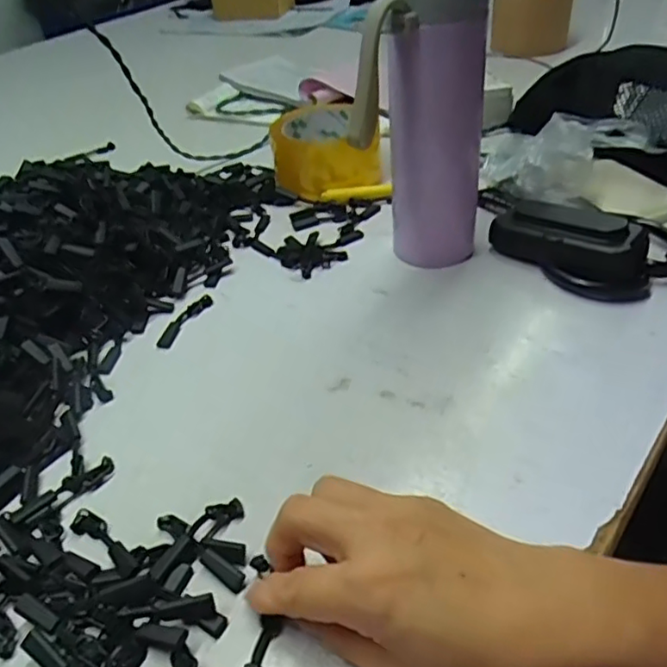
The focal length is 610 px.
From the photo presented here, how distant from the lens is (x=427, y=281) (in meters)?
0.467

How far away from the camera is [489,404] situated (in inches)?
14.14

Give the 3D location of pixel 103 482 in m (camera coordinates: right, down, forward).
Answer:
(-0.127, 0.082, 0.341)

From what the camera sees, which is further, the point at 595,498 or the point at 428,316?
the point at 428,316

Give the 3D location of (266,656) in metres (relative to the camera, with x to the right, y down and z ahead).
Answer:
(-0.029, 0.138, 0.262)

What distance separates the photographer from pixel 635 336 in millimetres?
399

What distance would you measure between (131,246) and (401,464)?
0.930ft

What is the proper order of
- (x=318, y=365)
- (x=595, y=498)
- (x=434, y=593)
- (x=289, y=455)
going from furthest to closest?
(x=318, y=365) > (x=289, y=455) > (x=595, y=498) > (x=434, y=593)

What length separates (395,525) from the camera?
9.32 inches

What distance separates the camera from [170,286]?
472 millimetres

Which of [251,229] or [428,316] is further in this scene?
[251,229]

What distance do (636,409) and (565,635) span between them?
0.581 feet

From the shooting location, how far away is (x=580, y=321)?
412 millimetres

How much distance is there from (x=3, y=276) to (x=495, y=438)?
1.120ft

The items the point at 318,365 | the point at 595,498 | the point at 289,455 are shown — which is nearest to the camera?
the point at 595,498

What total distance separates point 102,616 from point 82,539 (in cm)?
4.9

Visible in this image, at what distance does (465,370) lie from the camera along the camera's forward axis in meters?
0.385

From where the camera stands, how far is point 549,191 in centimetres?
51.2

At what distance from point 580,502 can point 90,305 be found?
1.109 feet

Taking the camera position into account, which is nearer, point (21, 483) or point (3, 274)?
point (21, 483)

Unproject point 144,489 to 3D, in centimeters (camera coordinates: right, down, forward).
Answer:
(-10.3, 8.5, 33.5)

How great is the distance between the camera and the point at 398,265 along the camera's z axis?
482 mm

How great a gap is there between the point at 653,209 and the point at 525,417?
254mm
